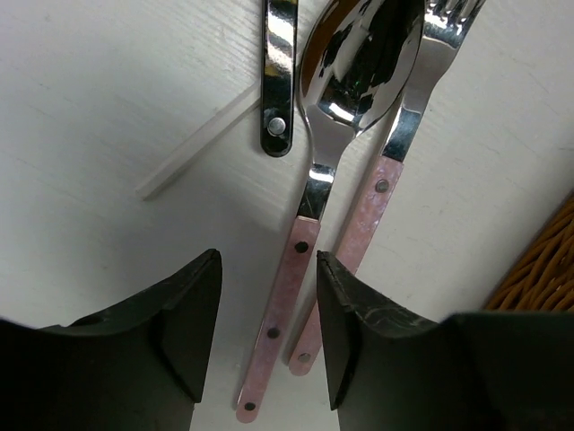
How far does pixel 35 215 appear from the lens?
146mm

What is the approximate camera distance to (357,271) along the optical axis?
0.171 meters

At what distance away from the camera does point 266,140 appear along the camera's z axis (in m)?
0.141

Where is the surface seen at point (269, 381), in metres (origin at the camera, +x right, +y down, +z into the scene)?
(-0.006, 0.086, 0.185)

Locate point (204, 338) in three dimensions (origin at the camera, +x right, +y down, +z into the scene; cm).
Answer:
(-2.5, 4.0, 11.9)

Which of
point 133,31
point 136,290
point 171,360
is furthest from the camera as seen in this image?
point 136,290

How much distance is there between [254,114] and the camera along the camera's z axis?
144 mm

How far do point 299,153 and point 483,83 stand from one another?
8.5 centimetres

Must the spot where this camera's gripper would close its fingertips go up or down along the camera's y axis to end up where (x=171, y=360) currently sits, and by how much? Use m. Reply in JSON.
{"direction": "down", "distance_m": 0.018}

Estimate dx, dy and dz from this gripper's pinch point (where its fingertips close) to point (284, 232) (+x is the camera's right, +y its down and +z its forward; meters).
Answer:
(0.007, -0.011, 0.012)

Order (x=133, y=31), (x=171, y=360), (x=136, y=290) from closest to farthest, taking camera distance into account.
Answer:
(x=171, y=360), (x=133, y=31), (x=136, y=290)

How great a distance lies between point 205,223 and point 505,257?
0.495ft

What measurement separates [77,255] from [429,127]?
0.539 ft

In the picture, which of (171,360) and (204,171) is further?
(204,171)

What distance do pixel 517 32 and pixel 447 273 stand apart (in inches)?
4.37

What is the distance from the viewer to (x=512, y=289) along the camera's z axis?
6.78 inches

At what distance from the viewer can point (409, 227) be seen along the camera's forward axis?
0.550 ft

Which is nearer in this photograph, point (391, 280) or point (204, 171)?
point (204, 171)

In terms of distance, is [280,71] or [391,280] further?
[391,280]

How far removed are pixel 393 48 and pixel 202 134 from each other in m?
0.080

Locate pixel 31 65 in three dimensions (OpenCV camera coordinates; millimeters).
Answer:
(-93, -57, 130)

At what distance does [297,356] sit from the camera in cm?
17.7

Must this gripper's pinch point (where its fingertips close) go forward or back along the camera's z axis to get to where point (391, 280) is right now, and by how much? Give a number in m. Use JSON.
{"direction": "forward", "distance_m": 0.026}

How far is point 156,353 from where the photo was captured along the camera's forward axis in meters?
0.075

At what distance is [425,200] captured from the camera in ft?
0.539

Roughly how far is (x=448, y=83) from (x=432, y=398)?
14.4 centimetres

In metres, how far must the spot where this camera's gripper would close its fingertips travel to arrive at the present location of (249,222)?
0.019
